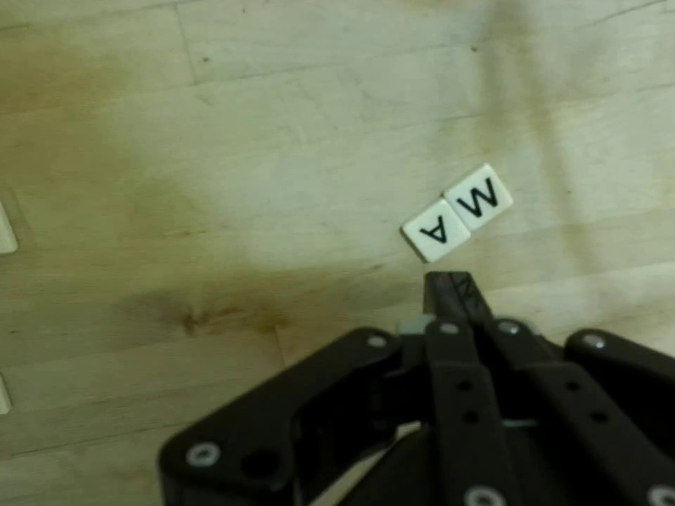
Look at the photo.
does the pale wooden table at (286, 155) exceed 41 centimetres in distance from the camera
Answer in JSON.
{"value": false}
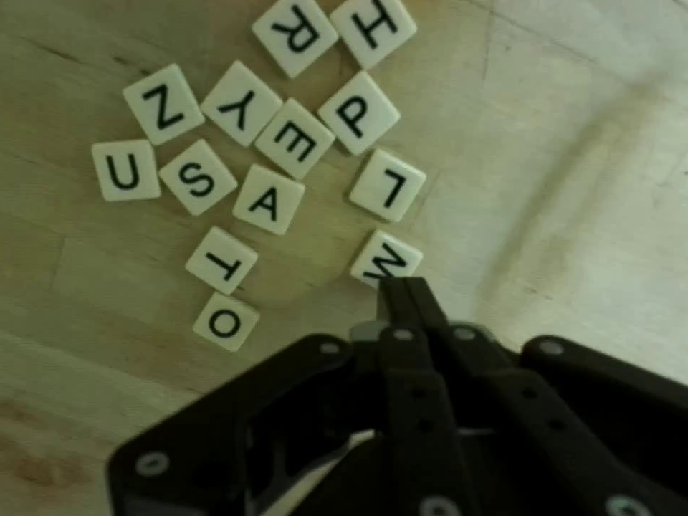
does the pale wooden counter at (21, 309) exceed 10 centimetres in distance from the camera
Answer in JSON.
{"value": true}
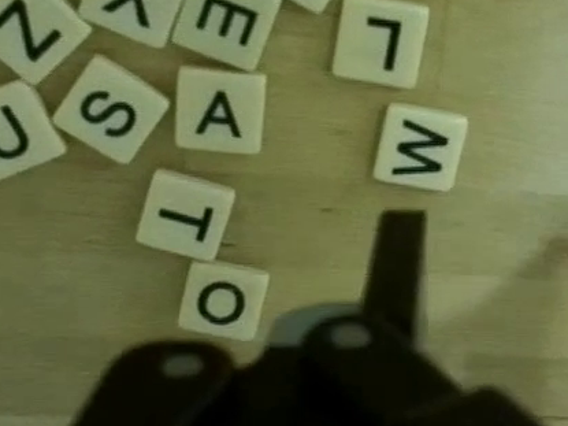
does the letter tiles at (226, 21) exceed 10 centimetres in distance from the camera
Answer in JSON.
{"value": true}
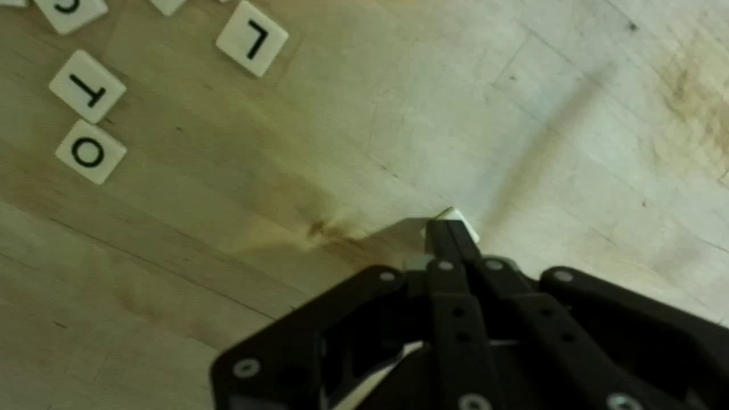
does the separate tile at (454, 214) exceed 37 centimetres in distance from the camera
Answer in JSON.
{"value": false}
